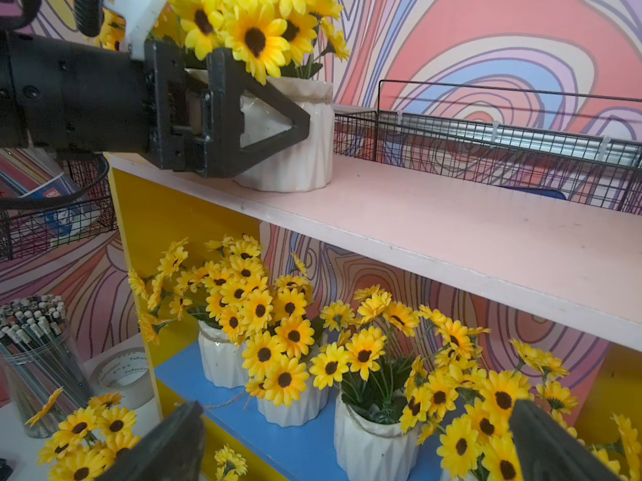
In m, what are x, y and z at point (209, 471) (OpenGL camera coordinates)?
(-0.145, -0.288, -0.457)

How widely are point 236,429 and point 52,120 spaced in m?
0.33

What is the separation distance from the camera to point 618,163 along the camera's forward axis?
362 mm

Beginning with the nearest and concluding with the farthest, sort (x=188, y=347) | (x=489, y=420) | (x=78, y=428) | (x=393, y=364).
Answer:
(x=489, y=420)
(x=393, y=364)
(x=78, y=428)
(x=188, y=347)

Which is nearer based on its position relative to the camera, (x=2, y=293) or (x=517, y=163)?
(x=517, y=163)

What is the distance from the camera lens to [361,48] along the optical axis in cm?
56.7

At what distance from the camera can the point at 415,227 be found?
0.708ft

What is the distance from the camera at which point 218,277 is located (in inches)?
15.47

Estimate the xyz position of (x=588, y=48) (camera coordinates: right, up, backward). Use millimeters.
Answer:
(351, 236, -378)

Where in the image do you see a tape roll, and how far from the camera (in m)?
[123, 371], 0.641 m

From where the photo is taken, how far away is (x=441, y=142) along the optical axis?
0.51 m

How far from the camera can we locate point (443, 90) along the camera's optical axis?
1.642ft

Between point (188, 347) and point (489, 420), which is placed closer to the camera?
point (489, 420)

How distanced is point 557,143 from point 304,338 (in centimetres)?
40.0

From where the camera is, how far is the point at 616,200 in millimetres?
389

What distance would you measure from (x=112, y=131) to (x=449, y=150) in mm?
456

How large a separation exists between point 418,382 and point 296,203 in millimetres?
187

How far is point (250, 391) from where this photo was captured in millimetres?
342
